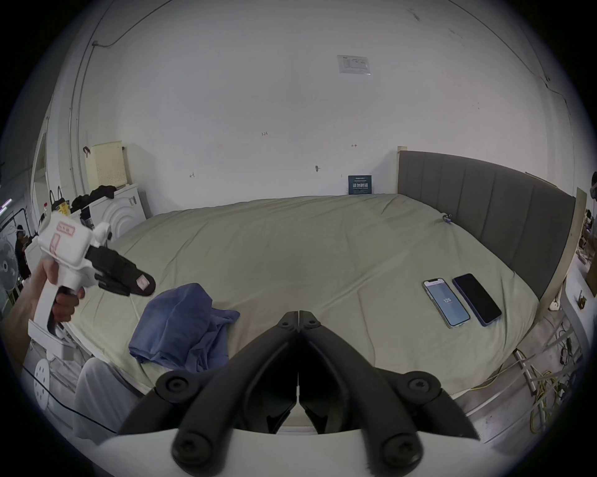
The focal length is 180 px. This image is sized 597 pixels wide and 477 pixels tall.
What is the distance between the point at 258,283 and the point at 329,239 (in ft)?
0.924

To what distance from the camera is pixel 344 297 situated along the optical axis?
363mm

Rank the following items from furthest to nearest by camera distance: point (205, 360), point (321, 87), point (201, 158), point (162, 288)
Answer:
point (201, 158) → point (321, 87) → point (162, 288) → point (205, 360)

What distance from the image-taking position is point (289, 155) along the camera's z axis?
1.136 metres

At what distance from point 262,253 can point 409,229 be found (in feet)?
1.725

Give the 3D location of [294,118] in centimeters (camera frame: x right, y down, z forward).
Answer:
(-2.5, -80.9, 101.4)

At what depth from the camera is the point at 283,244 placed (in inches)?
23.09

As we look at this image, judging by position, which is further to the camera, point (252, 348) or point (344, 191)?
point (344, 191)

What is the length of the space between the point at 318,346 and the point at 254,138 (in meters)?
1.295

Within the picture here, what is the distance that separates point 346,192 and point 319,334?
1266 mm

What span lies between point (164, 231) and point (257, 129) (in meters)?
0.897

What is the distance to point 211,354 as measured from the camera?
237mm

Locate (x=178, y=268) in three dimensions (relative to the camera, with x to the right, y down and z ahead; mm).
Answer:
(-397, 100, 495)

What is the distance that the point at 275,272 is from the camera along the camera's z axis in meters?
0.460

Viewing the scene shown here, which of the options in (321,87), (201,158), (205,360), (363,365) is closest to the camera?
(363,365)

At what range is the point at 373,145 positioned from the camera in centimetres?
106.5

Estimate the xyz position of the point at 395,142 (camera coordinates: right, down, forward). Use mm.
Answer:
(701, -704, 1037)

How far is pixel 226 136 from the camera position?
1069 mm

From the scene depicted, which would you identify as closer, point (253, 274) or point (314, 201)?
point (253, 274)

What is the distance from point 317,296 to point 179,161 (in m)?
1.484

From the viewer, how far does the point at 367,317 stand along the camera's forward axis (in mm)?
310

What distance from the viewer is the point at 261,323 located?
0.319 m

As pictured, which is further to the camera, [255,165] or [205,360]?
[255,165]
